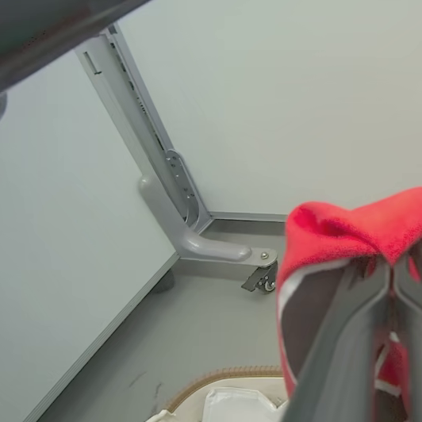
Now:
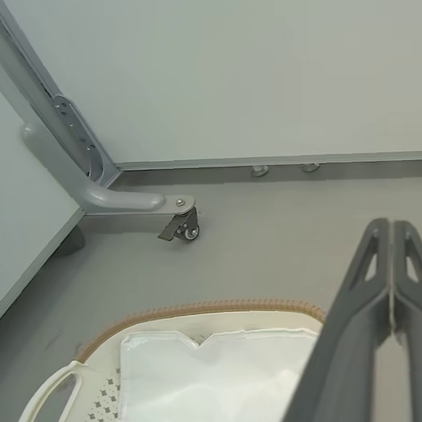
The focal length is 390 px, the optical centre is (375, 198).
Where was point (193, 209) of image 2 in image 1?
[275, 263]
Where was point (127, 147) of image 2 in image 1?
[222, 197]
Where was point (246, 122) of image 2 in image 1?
[331, 185]
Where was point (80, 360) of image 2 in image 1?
[169, 410]
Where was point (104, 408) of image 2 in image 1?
out of view
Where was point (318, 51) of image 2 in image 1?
[406, 127]
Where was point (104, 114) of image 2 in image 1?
[206, 169]
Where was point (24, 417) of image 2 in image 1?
out of view
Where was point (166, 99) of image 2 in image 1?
[263, 160]
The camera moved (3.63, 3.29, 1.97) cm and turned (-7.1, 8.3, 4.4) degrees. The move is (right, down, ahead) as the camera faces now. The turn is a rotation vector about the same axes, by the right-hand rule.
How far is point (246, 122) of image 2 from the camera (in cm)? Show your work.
Same point in image 1: (331, 185)
Lens distortion: small
Corrected for the turn = (331, 185) rotated by (7.1, -8.3, -4.4) degrees = (269, 141)
Parallax in x = 269 - 246 = 23 px
Pixels from centre = 269 - 375 = -106 px
Depth = (focal length · move right - pixels from centre · move ahead) / parallax = (390 · 3.63 - (-106) · 1.97) / 23 = (1415.7 - (-208.82)) / 23 = 1624.52 / 23 = 70.6 cm
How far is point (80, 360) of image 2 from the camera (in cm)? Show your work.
Same point in image 1: (169, 410)
Lens distortion: too large to triangulate
Depth by eye ≈ 40.6 cm
